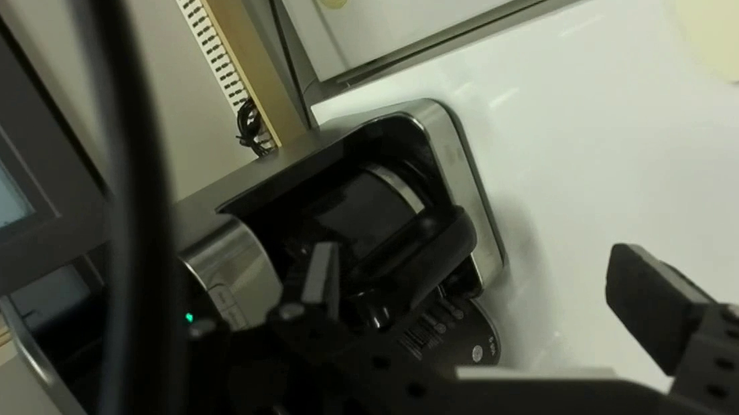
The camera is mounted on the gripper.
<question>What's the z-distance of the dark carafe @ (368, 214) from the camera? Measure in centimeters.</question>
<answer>roughly 41.7 centimeters</answer>
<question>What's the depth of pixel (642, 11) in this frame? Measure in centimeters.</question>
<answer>roughly 30.9 centimeters</answer>
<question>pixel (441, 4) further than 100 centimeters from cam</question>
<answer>no</answer>
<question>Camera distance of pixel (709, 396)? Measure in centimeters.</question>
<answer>roughly 8.2 centimeters</answer>
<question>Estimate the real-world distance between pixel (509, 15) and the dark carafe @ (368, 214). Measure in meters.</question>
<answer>roughly 0.277 meters</answer>
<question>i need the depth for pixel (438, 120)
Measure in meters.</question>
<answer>roughly 0.435 meters</answer>
